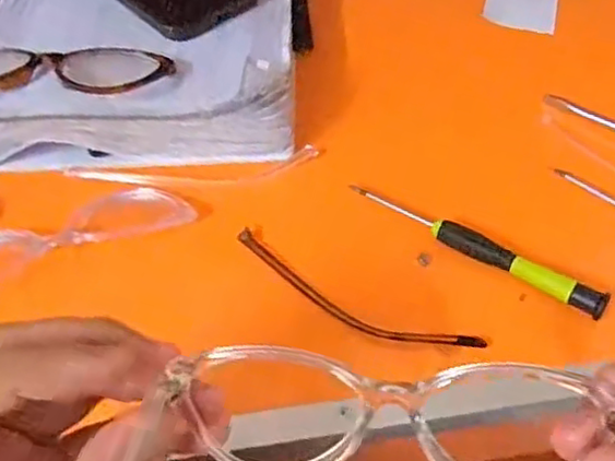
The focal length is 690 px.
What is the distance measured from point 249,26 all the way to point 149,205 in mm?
136

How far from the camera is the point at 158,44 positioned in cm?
43.0

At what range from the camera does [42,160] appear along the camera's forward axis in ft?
1.371

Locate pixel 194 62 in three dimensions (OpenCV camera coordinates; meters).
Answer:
(-0.065, -0.101, 0.421)

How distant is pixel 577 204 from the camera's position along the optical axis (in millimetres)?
363

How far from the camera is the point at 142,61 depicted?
40.1 centimetres

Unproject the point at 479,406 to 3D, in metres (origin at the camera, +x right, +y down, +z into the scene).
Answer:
(0.080, 0.080, 0.310)

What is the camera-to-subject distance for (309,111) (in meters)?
0.433

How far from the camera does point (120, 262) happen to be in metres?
0.370

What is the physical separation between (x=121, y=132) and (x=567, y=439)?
28.9cm

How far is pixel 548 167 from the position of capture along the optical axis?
1.259 feet

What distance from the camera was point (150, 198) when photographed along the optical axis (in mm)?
383

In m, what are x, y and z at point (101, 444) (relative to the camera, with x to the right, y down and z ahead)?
(-0.061, 0.064, 0.218)

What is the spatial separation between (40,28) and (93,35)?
0.116 ft

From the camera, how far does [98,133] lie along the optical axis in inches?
15.55
